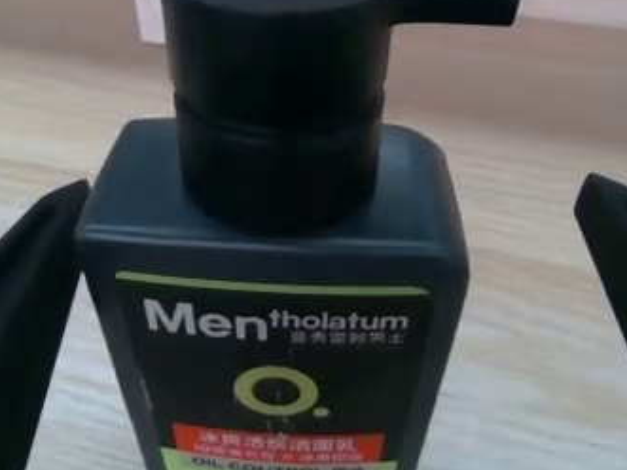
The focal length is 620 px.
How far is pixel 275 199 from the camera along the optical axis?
0.082m

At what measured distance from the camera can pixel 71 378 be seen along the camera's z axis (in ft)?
0.620

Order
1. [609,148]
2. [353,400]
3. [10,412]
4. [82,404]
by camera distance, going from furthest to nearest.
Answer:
[609,148], [82,404], [353,400], [10,412]

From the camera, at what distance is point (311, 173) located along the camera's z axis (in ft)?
0.264

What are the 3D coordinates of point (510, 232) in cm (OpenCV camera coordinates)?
(7.4, -0.1, 23.6)

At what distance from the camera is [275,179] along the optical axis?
8.0 cm

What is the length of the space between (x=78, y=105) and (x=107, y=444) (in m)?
0.183

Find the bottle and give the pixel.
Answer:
[269, 357]

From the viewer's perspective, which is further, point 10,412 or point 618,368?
point 618,368

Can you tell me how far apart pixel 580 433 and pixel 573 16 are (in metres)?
0.276

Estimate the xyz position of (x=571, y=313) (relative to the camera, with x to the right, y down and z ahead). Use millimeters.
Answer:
(86, 26, 210)

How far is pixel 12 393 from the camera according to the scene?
8.4cm

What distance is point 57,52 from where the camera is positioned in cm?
33.3

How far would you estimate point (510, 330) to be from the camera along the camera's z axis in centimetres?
20.4

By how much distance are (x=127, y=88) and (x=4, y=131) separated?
62 mm

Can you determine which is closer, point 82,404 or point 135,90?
point 82,404

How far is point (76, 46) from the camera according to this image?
0.338 metres
